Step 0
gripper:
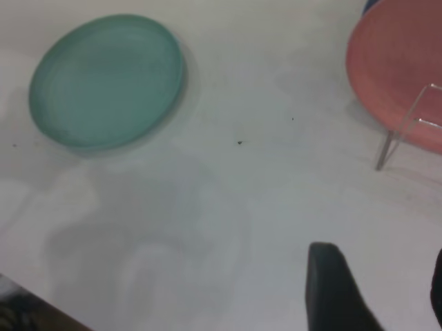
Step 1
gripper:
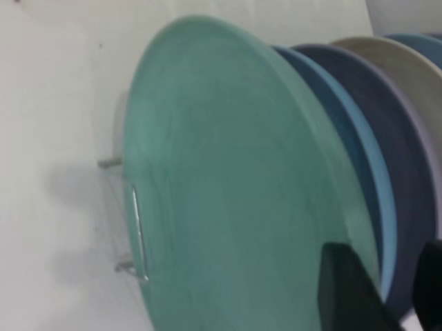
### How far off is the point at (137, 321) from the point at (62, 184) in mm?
130

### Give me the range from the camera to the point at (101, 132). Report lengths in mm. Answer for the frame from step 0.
511

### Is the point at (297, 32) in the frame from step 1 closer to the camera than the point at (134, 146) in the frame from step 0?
yes

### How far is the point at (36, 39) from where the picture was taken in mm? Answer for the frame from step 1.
326

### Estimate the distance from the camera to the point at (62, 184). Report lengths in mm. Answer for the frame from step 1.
333

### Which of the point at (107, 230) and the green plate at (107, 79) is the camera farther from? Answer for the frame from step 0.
green plate at (107, 79)

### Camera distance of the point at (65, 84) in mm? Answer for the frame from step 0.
557

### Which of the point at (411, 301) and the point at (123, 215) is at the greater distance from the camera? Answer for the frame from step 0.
point at (123, 215)

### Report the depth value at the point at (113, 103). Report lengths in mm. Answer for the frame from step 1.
348

